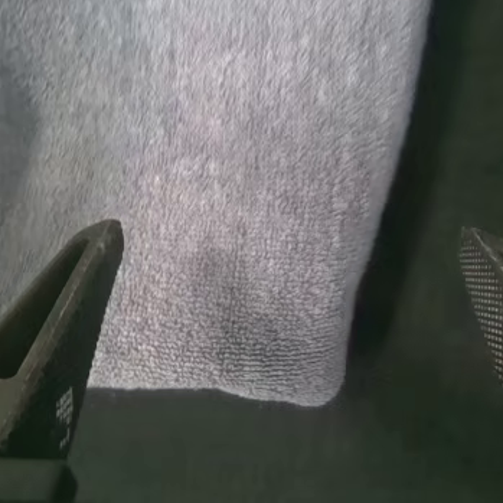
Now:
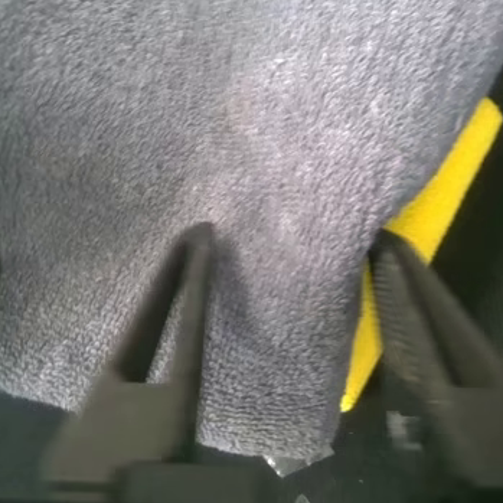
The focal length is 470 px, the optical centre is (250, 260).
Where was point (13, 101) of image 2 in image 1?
out of view
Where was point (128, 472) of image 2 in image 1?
on the gripper
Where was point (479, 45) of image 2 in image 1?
out of view
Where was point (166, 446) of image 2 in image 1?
on the gripper
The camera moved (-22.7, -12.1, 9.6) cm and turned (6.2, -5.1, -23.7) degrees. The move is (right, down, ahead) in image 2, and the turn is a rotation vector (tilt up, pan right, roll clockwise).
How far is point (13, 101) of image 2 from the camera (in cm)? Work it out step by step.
Match in image 1: out of view, so can't triangulate
Estimated depth ≈ 13.6 cm
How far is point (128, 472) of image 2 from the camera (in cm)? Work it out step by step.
Match in image 1: it moves with the camera, so can't triangulate
Estimated depth ≈ 6.5 cm
